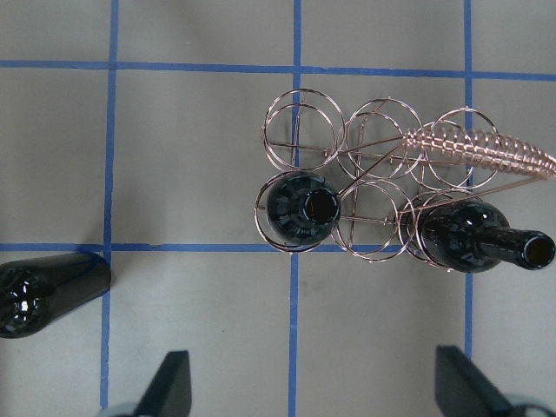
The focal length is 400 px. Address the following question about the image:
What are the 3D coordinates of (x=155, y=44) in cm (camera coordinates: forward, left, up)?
(52.7, 16.9, 21.2)

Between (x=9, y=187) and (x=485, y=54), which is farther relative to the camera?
(x=485, y=54)

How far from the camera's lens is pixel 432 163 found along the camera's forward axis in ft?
1.770

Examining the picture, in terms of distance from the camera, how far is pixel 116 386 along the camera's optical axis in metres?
0.519

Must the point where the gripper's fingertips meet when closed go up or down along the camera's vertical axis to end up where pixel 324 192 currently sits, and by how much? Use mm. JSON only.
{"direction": "up", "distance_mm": 69}

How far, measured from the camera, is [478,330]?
0.543 m

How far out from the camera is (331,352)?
0.533 meters

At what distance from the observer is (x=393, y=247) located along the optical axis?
0.538m

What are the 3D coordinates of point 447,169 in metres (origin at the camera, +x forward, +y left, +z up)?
(0.546, -0.224, 0.049)

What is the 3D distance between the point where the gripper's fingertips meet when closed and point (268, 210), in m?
0.224

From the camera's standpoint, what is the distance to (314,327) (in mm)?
532

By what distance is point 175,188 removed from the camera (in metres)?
0.526

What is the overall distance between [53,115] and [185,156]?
0.178 m

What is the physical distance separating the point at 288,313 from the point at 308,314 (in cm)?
2.7

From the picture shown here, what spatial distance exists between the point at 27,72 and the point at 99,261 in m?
0.264

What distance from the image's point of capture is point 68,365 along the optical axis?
0.516 metres

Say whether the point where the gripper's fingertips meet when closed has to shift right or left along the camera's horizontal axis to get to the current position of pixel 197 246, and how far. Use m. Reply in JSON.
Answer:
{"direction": "left", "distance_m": 0.123}

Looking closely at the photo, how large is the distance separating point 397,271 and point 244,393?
0.259 metres

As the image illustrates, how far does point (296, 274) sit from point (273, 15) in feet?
1.137

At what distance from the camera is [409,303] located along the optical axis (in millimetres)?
539

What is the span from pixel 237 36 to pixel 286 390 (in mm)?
474

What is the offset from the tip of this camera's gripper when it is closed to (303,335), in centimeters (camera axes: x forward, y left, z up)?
(37.2, -1.6, -11.2)

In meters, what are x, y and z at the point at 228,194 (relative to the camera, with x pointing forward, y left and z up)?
(0.529, 0.073, 0.015)
